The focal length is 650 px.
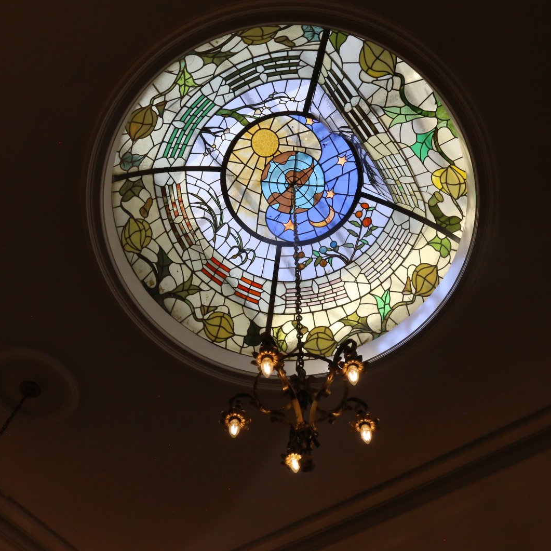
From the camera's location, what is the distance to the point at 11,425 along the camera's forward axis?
19.3 feet

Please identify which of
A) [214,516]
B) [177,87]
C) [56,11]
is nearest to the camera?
[56,11]

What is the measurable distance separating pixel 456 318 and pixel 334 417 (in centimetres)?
185

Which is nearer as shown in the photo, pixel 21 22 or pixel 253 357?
pixel 21 22

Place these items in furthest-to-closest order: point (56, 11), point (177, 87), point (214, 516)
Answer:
point (214, 516) → point (177, 87) → point (56, 11)

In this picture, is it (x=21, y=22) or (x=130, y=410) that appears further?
(x=130, y=410)

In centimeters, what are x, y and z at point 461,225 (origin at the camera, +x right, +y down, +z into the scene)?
(159, -42, 548)

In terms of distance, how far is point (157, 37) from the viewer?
178 inches

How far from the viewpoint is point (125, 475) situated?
6.20 meters

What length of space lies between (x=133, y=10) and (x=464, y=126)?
2.46 metres

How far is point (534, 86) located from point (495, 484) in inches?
135

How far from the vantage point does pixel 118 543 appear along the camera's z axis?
6.65 metres

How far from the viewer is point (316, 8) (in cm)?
444

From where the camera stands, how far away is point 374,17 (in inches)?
174

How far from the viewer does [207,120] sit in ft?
18.6

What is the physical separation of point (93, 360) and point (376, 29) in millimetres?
3506

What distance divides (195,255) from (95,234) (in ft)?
3.71

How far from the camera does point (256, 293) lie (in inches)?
243

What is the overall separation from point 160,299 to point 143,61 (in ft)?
7.01

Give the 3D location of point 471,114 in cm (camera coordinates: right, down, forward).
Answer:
(141, -116, 463)

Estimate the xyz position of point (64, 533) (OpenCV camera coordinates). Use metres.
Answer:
(-2.10, 2.57, 6.61)

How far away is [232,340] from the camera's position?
236 inches

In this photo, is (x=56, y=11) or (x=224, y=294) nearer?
(x=56, y=11)
